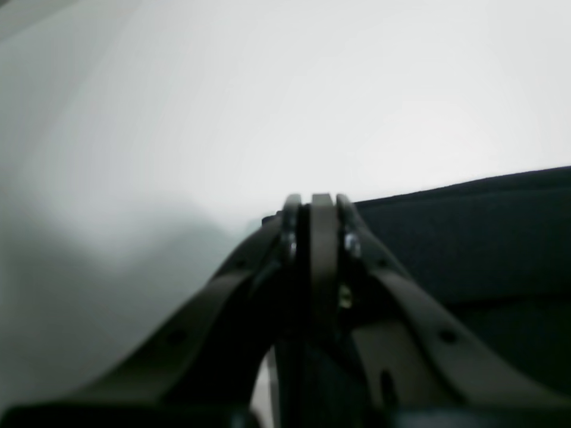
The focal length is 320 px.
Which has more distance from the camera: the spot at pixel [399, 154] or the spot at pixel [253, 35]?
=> spot at pixel [253, 35]
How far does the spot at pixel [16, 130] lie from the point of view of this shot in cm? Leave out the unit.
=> 30.3
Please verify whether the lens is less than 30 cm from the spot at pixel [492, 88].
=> Yes.
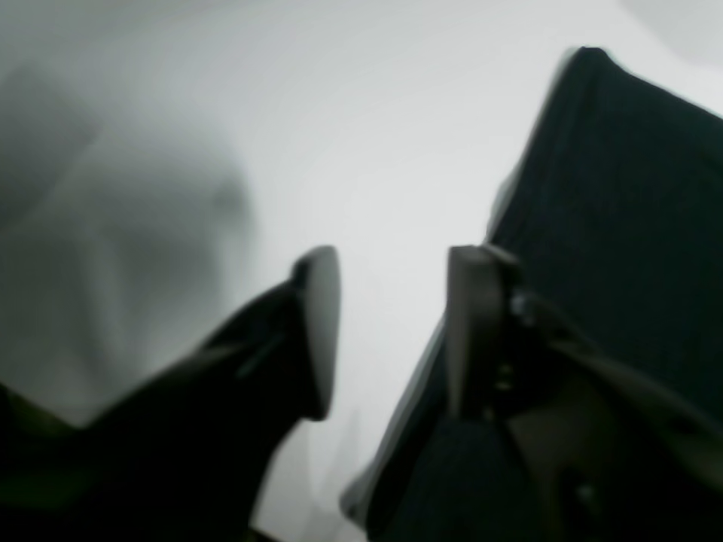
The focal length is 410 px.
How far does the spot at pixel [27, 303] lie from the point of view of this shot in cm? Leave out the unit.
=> 23.3
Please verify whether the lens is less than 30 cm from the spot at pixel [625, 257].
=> Yes.
